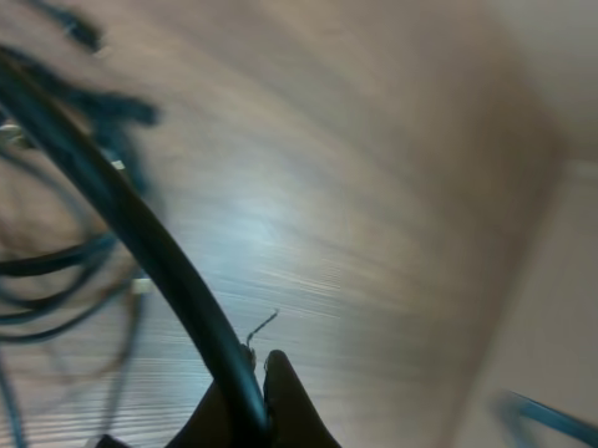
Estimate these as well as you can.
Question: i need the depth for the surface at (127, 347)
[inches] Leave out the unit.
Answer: 11.6

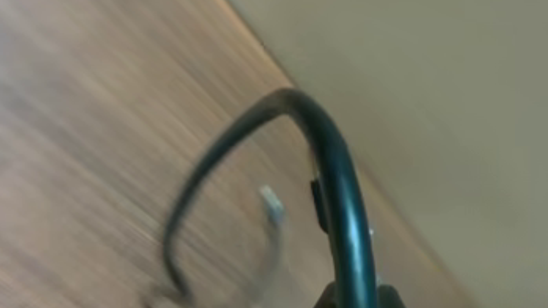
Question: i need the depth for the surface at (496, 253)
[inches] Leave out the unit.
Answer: 26.7

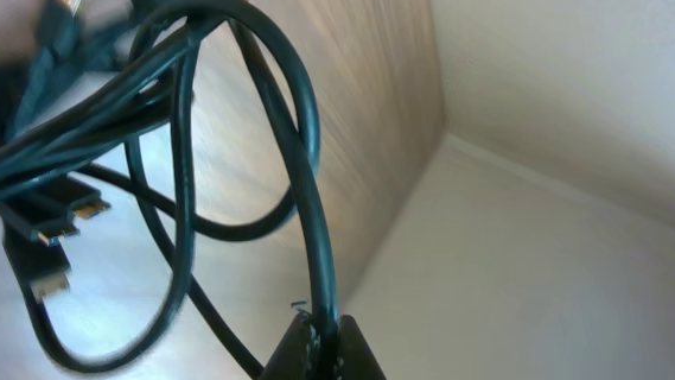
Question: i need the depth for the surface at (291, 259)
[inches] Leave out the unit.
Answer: 21.0

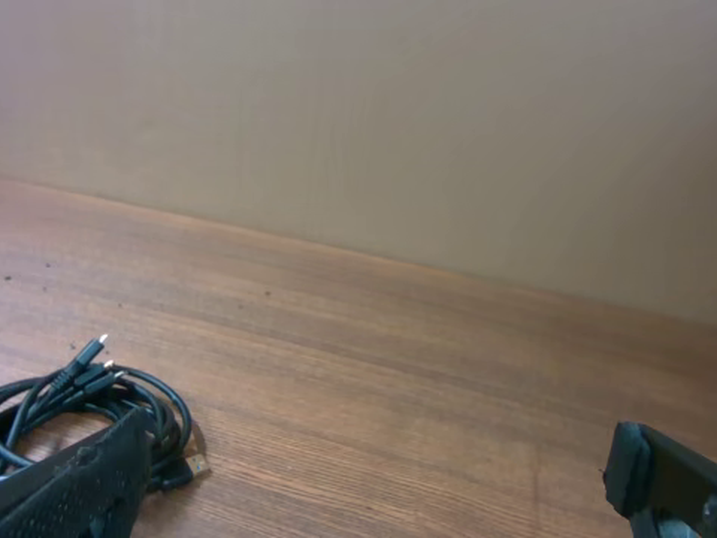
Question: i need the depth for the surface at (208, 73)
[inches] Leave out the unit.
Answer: 24.1

